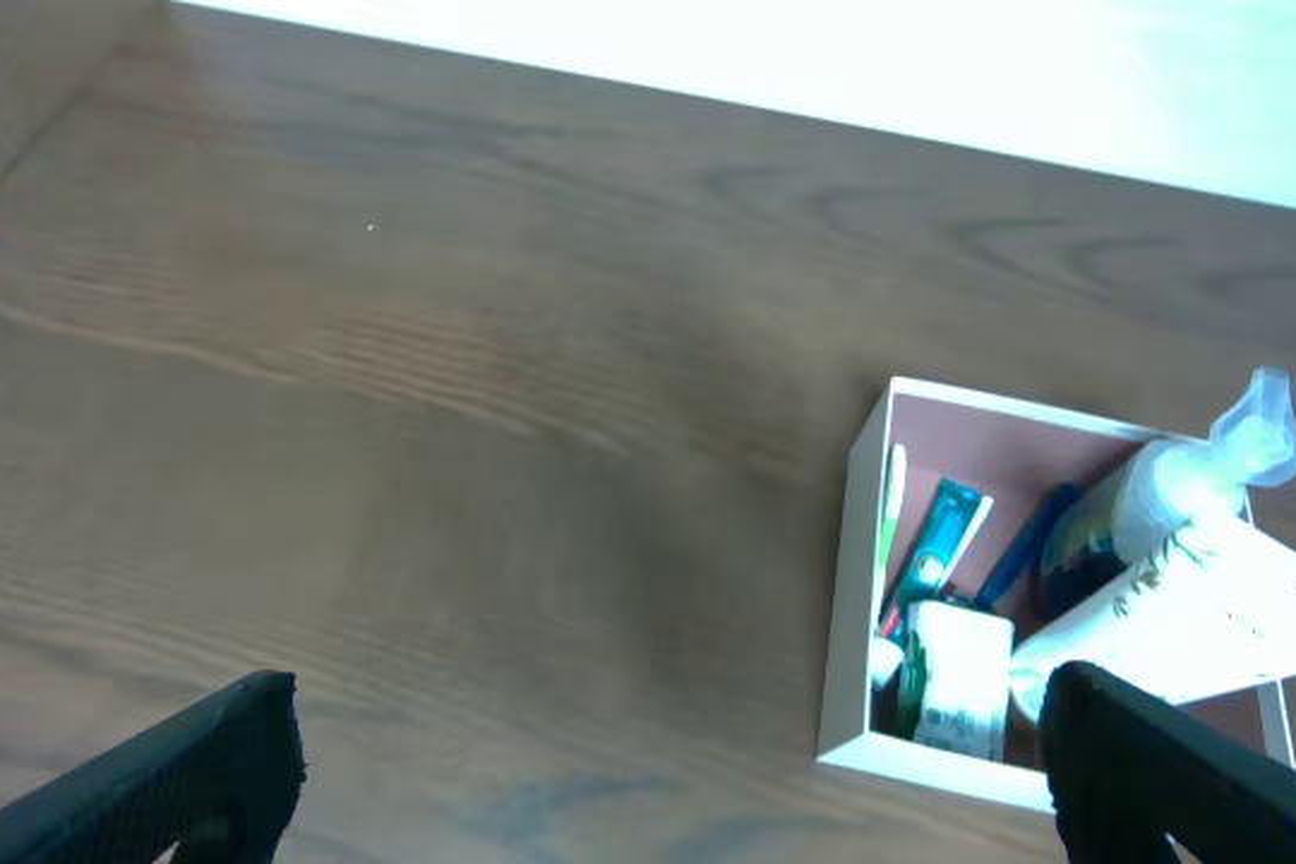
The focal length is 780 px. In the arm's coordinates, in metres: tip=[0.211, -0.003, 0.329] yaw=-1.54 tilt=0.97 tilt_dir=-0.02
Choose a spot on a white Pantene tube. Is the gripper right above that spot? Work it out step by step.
White Pantene tube: pixel (1222, 615)
Going straight down, the gripper lands at: (599, 832)
Offset right in the image ~ 0.223 m
Offset up in the image ~ 0.066 m
Image right, in the arm's axes = (cos(yaw), sin(yaw)) = (cos(-1.54), sin(-1.54)) = (0.031, -1.000)
Image up, in the arm's axes = (-sin(yaw), cos(yaw)) = (1.000, 0.031)
Move = offset right * image right + offset up * image up = 0.223 * (0.031, -1.000) + 0.066 * (1.000, 0.031) = (0.073, -0.221) m
New position = tip + move = (0.211, -0.003) + (0.073, -0.221) = (0.284, -0.224) m
Distance to move = sqrt(0.073**2 + (-0.221)**2) = 0.233 m
Lined up (within 0.02 m)? 0.233 >= 0.02, so no
